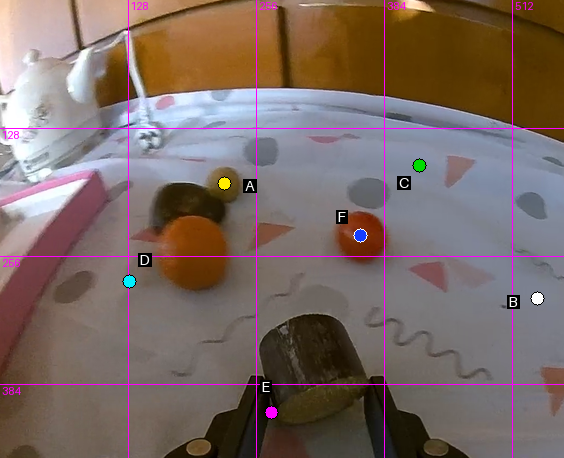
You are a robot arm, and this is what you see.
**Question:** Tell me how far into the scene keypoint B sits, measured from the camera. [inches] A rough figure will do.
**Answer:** 6

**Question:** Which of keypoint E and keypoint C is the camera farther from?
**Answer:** keypoint C

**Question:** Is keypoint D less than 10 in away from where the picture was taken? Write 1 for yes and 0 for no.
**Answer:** 1

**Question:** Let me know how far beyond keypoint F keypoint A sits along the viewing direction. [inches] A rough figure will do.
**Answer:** 2

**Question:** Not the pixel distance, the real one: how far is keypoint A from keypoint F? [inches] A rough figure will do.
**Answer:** 4

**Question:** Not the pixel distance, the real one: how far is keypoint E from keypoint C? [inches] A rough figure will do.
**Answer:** 8

